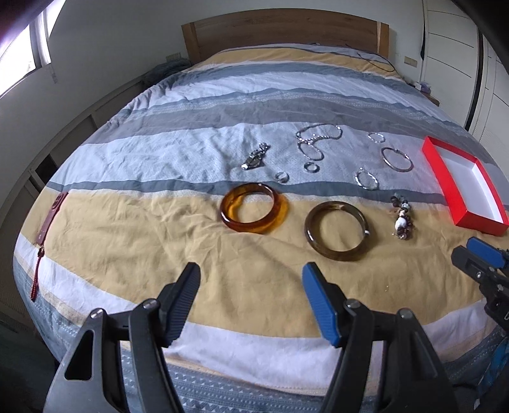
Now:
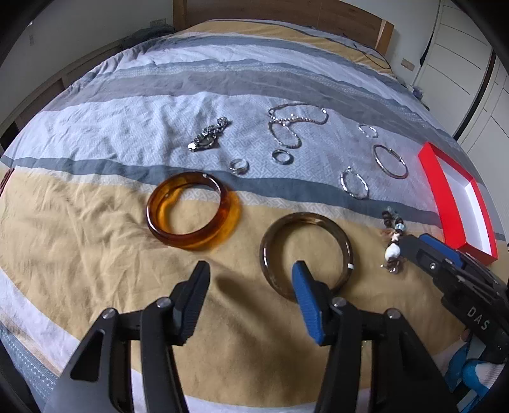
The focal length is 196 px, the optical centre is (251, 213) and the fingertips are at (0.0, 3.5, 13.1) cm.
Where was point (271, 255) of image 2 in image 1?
[312, 230]
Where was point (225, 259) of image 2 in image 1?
[281, 236]
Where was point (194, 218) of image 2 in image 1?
[256, 213]
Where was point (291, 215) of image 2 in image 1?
[322, 203]
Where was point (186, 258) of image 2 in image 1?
[255, 236]
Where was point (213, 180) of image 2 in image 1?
[267, 187]
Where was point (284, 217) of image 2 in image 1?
[318, 205]
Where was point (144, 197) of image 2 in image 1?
[215, 203]
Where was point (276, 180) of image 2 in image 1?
[309, 184]
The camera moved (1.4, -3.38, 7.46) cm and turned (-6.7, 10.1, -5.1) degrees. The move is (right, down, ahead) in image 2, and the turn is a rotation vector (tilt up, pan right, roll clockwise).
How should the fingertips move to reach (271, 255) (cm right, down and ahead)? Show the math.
Match in image 1: (312, 230)
Lens distortion: small
Without the rotation = (312, 230) rotated by (6.7, -10.1, 5.1) degrees = (275, 210)
Disparity in y = 210 − 255 = -45 px
Pixels from centre = 210 − 213 = -3 px
Depth = (focal length × move down − pixels from centre × move ahead) / disparity = (196 × (-3.38) − (-3) × 7.46) / (-45) = (-662.48 − (-22.38)) / (-45) = -640.1 / (-45) = 14.2 cm
Right of the camera = (x − centre x) × depth / focal length = (271 − 251) × 14.2 / 196 = 1.4 cm
Down from the camera = (y − centre y) × depth / focal length = (255 − 213) × 14.2 / 196 = 3.0 cm
From the fingertips = (right, down, depth) − fingertips = (1.4, 3.0, 14.2) − (0.0, 3.5, 13.1) = (1.4, -0.5, 1.1) cm
If I closed now, would that point be between the fingertips? maybe
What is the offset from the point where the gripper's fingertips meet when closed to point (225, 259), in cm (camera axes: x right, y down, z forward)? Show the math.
Match in image 1: (281, 236)
Lens distortion: small
Without the rotation = (281, 236) rotated by (6.7, -10.1, 5.1) degrees = (245, 214)
Disparity in y = 214 − 259 = -45 px
Pixels from centre = 214 − 213 = 1 px
Depth = (focal length × move down − pixels from centre × move ahead) / disparity = (196 × (-3.38) − 1 × 7.46) / (-45) = (-662.48 − 7.46) / (-45) = -669.94 / (-45) = 14.9 cm
Right of the camera = (x − centre x) × depth / focal length = (225 − 251) × 14.9 / 196 = -2.0 cm
Down from the camera = (y − centre y) × depth / focal length = (259 − 213) × 14.9 / 196 = 3.5 cm
From the fingertips = (right, down, depth) − fingertips = (-2.0, 3.5, 14.9) − (0.0, 3.5, 13.1) = (-2.0, 0.0, 1.8) cm
If I closed now, would that point be between the fingertips? no
